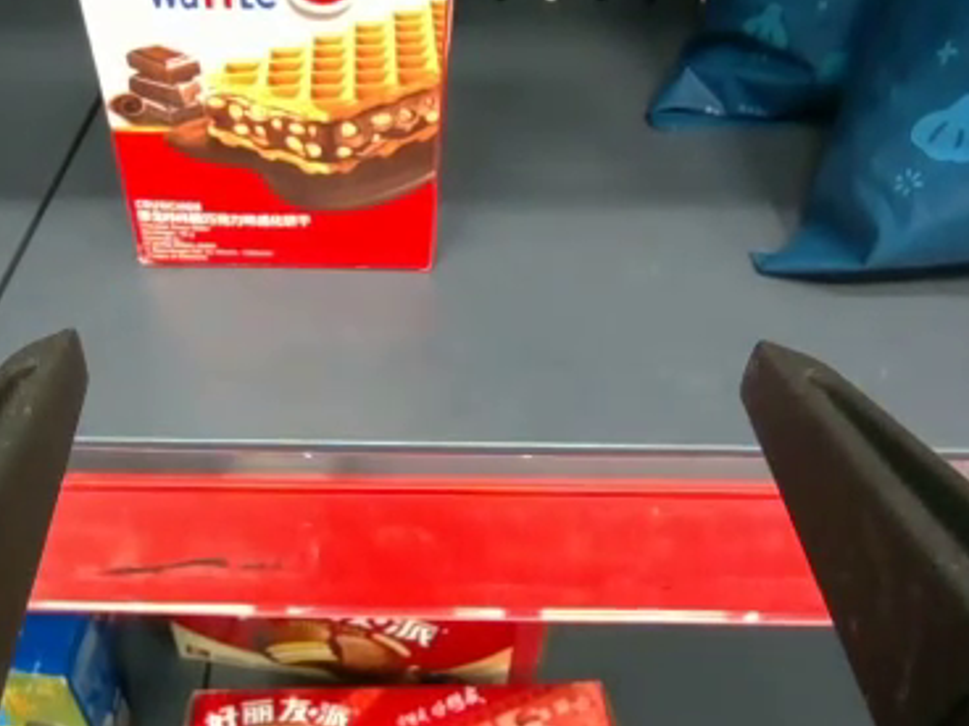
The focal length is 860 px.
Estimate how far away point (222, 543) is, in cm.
23.2
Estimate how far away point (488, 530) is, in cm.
22.7
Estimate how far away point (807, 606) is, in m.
0.230
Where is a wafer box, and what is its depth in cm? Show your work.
Position in the image: (267, 19)
Edges: (101, 92), (443, 92)
Size in pixels = 443 - 101 = 342 px
Actual size: about 9.7 cm
Distance = focal length * actual size / size in pixels = 860 * 9.7 / 342 = 24.4 cm
